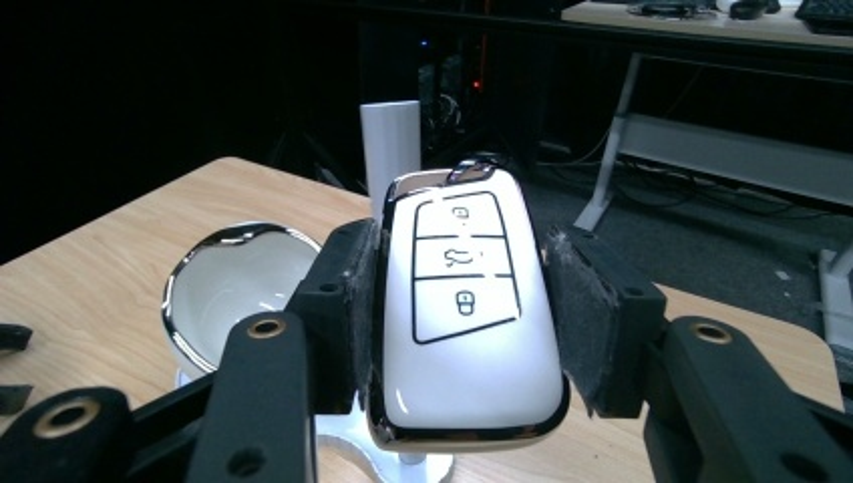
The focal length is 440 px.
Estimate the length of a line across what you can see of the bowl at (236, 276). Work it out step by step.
Actual span ~ 11.3 cm
Edges: (169, 340), (293, 227)
Apparent span = sqrt((293 - 169)**2 + (340 - 227)**2) = 168 px
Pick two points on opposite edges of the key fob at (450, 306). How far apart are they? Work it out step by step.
Actual span ~ 3.3 cm
Edges: (377, 306), (548, 306)
Apparent span = 548 - 377 = 171 px
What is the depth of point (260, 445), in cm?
4.7
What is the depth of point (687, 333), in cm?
6.4
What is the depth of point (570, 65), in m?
1.929
